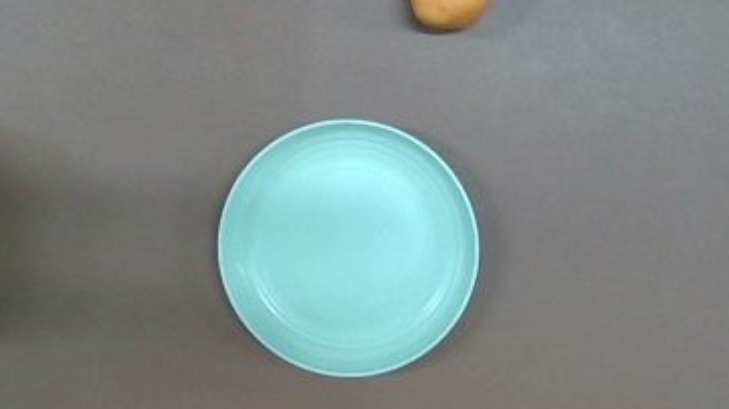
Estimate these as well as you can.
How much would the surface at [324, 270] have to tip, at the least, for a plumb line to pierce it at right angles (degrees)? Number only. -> 1
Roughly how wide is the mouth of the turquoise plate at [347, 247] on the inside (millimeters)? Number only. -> 183
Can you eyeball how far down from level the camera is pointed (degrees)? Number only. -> 82
